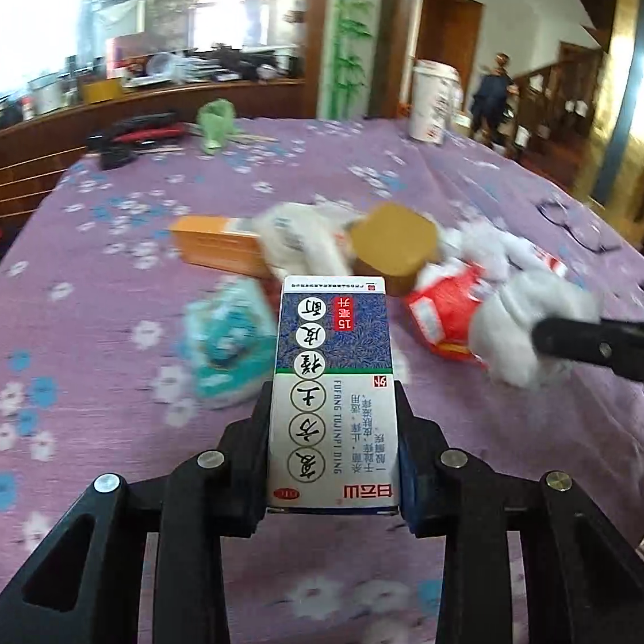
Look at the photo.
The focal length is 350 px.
The blue-and-white medicine box at 334,395 stays where it is. Does the white wad at 525,319 need to be moved left or right to reach it?
left

Express, in the camera's frame, the shift needed to bring the tan lid at 395,245 to the location of the white wad at 525,319: left/right, up/down, forward/back. (Unit: centimetres) Positive means left and up and forward.
[-4.1, -5.1, -12.0]

which direction does the tan lid at 395,245 need to be dragged to reach the orange box at 214,247, right or left?
left

the move from the blue-and-white medicine box at 334,395 to the red wrapper at 440,309 in camera left/right, up/down, forward/back? (Unit: centimetres) Count left and up and forward as positive.
[-7.7, 2.0, 15.0]

Does the blue-and-white medicine box at 334,395 have a width larger than 1.5 centimetres? True or false?
true

Image-space vertical direction needed to move the blue-and-white medicine box at 334,395 onto the orange box at 214,247: up or down?
up

The white wad at 525,319 is fixed. To meet it, should the orange box at 214,247 go farther from the camera or closer to the camera? Reply with one of those two words.
closer

